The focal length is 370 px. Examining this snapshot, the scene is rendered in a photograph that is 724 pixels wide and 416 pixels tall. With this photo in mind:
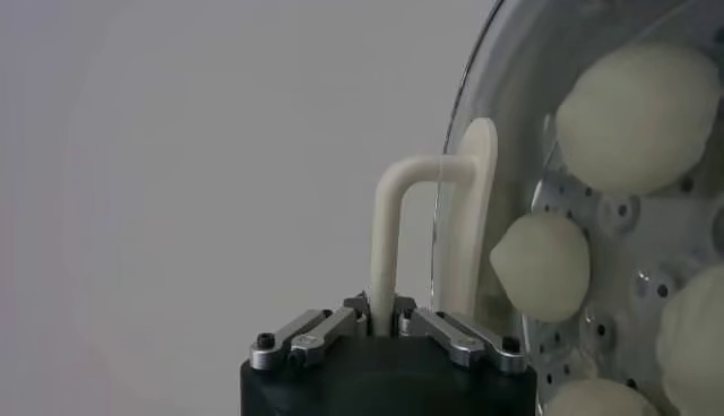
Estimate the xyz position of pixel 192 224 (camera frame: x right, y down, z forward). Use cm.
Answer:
(-22.9, 1.9, 49.6)

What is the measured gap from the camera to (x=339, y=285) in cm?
52.4

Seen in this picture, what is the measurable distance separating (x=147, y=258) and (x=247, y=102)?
0.819 feet

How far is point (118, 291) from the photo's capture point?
0.503 meters

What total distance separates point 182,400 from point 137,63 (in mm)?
467

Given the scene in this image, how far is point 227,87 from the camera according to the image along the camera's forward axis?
46.9cm

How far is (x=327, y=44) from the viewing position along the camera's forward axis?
1.526 feet

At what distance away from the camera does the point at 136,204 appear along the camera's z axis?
0.487 m

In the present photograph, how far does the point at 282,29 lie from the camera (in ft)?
1.511

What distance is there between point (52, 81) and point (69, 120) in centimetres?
4.9

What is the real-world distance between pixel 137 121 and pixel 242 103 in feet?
0.443

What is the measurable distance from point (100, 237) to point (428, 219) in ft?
1.450

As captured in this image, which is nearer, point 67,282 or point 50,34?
point 50,34

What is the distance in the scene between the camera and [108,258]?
496mm

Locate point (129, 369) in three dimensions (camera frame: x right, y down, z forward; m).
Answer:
(-0.331, 0.224, 0.520)

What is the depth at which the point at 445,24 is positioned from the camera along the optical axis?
1.525ft

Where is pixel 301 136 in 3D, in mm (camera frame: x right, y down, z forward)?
(-81, -96, 484)

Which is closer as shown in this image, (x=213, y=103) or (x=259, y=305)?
(x=213, y=103)

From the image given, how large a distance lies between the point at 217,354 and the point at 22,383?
0.265 m

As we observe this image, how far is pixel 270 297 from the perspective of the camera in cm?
52.3
